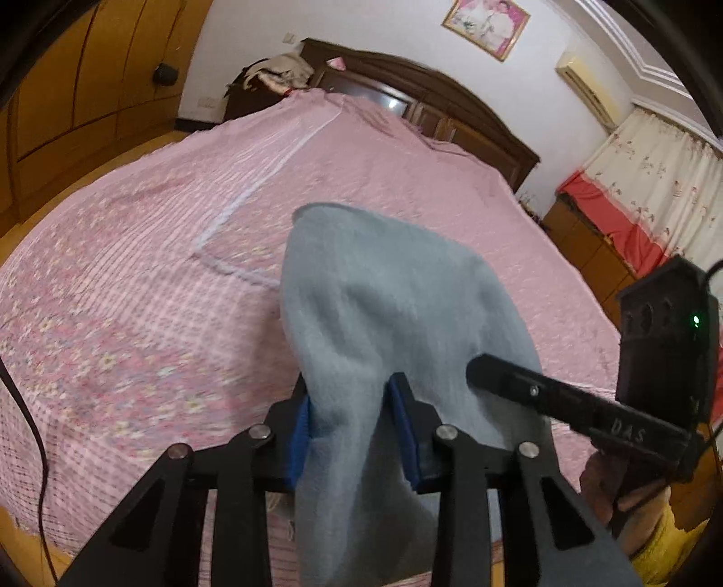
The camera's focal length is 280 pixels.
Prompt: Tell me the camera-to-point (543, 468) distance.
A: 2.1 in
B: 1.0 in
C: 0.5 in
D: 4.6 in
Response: A

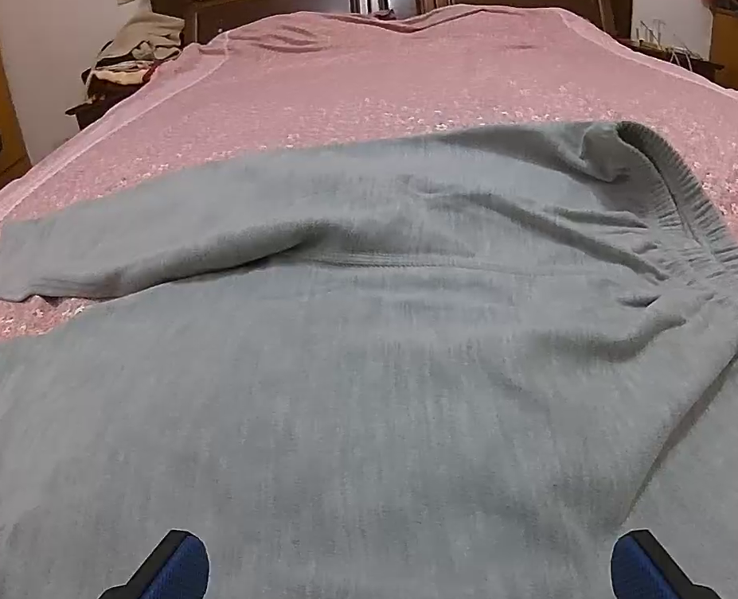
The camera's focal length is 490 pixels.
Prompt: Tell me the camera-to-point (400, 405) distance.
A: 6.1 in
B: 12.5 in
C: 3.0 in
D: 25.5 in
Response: A

